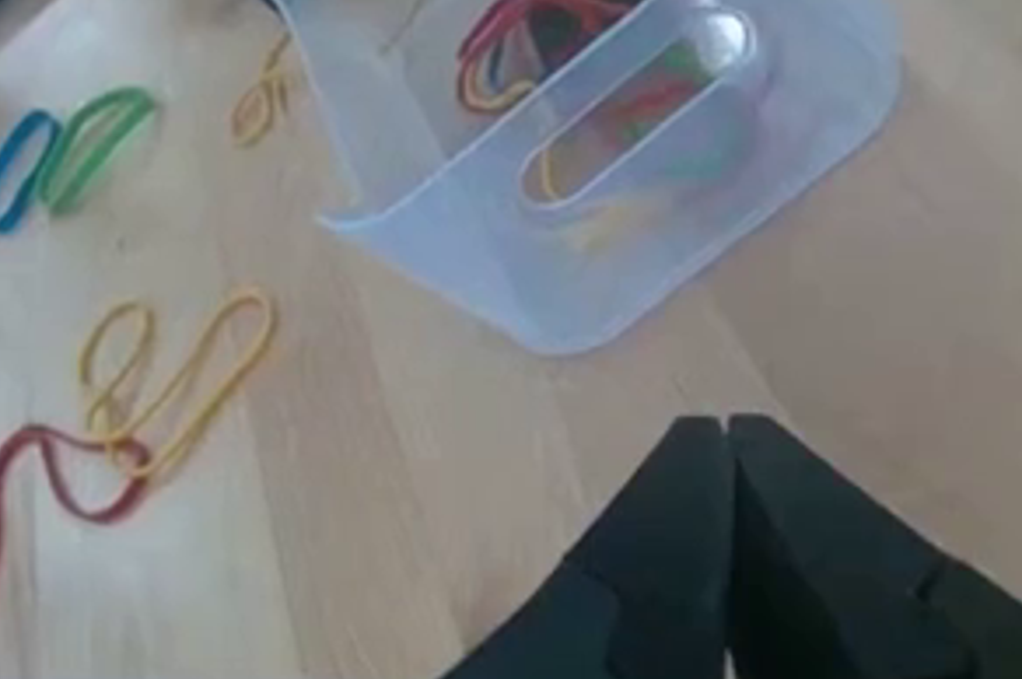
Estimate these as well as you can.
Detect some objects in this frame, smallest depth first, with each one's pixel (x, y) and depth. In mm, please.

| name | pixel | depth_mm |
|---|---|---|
| yellow rubber band | [110, 418] | 384 |
| yellow rubber band | [260, 106] | 436 |
| green rubber band | [71, 166] | 494 |

